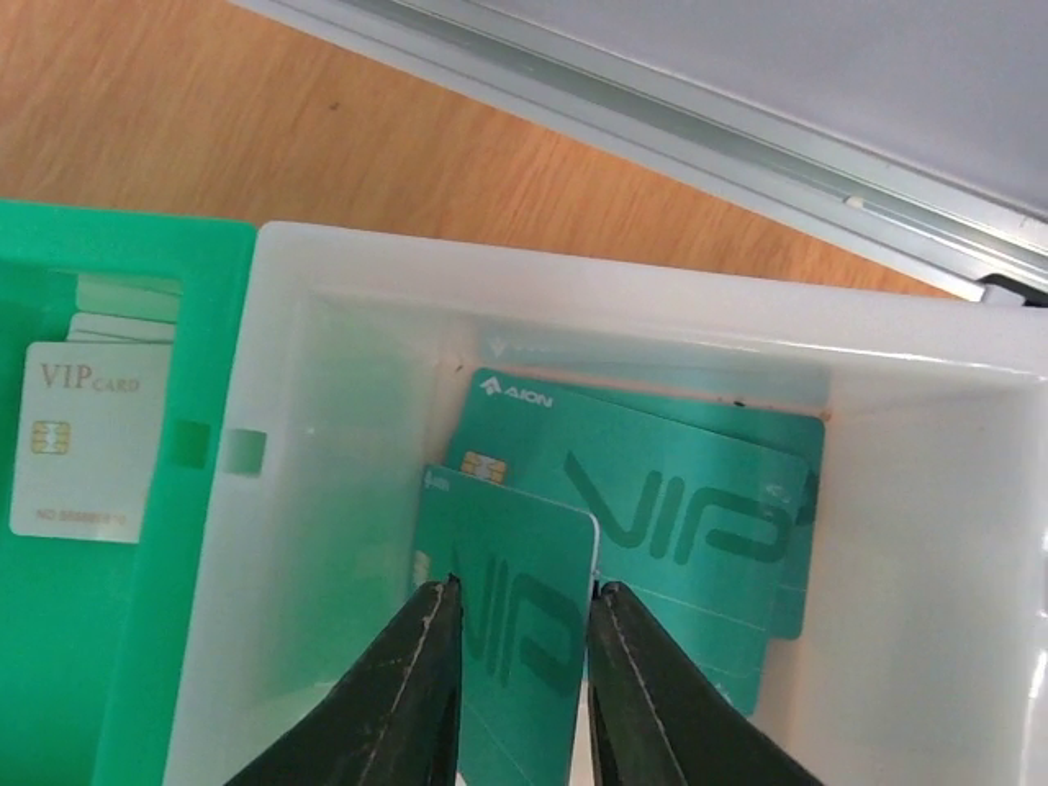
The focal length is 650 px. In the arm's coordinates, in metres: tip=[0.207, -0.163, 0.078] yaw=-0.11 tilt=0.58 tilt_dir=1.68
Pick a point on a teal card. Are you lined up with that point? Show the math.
Teal card: at (696, 506)
Where the gripper would land: (525, 612)
Error right in the image ~ 0.033 m
Error up in the image ~ 0.012 m
Image right, in the arm's axes = (cos(yaw), sin(yaw)) = (cos(-0.11), sin(-0.11)) = (0.994, -0.110)
Image up, in the arm's axes = (-sin(yaw), cos(yaw)) = (0.110, 0.994)
Move = error right * image right + error up * image up = 0.033 * (0.994, -0.110) + 0.012 * (0.110, 0.994) = (0.034, 0.008) m
New position = tip + move = (0.207, -0.163) + (0.034, 0.008) = (0.241, -0.155) m
Length of the move = sqrt(0.034**2 + 0.008**2) = 0.035 m
Lined up (within 0.02 m)? 0.035 >= 0.02, so no
